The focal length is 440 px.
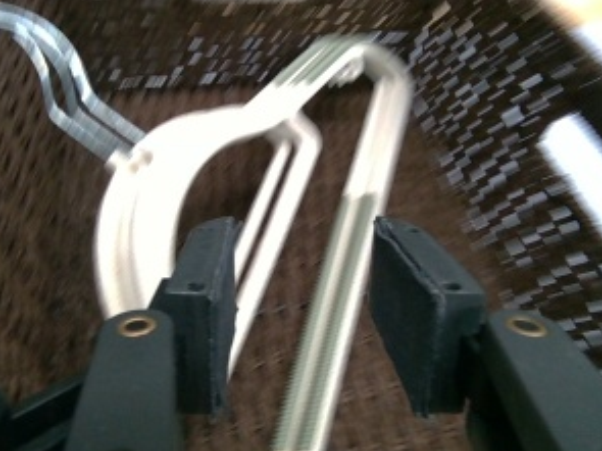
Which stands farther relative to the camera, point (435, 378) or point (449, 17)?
point (449, 17)

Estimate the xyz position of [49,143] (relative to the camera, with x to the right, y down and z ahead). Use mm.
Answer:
(-141, -46, 236)

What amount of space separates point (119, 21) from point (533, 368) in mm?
297

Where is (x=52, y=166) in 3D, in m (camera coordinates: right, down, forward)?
(-0.141, -0.034, 0.239)

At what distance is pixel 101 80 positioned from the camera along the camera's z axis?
300 millimetres

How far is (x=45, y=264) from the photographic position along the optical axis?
0.697 ft

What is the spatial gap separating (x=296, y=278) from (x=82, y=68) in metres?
0.199

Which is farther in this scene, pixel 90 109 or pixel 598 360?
pixel 90 109

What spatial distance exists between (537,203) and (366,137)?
0.119 metres

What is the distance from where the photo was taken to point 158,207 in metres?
0.191

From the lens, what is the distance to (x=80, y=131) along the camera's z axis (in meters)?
0.283

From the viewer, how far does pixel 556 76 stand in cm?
23.1

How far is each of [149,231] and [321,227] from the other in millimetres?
120

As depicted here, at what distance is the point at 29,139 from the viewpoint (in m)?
0.198

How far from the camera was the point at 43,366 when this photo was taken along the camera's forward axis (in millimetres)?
193

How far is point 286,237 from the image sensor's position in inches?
10.56

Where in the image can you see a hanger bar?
(341, 290)

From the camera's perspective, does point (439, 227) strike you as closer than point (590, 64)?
No
